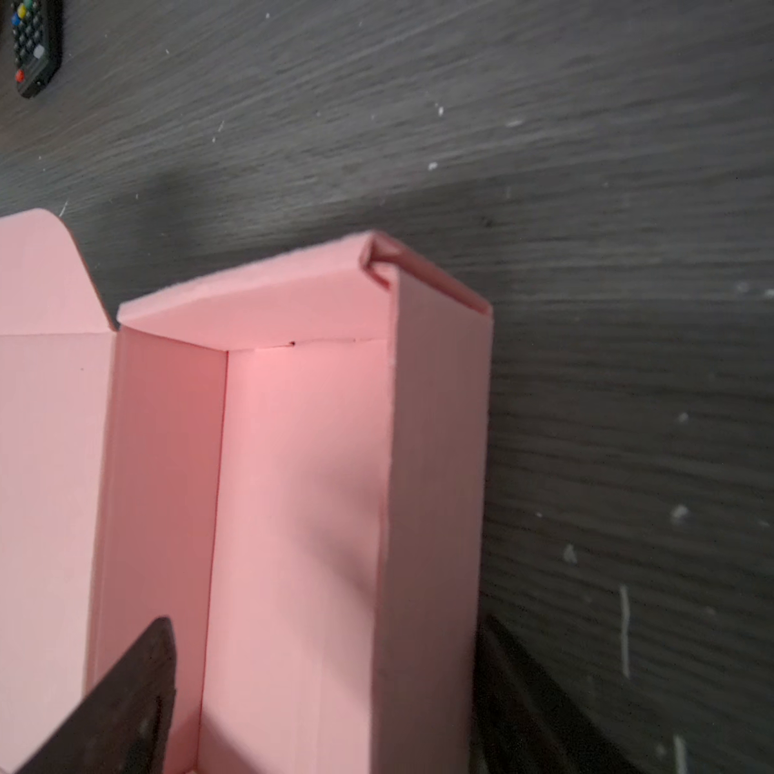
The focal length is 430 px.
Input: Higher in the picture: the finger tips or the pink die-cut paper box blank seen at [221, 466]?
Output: the pink die-cut paper box blank seen at [221, 466]
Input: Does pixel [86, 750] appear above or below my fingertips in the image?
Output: below
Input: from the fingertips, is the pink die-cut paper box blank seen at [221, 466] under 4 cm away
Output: no
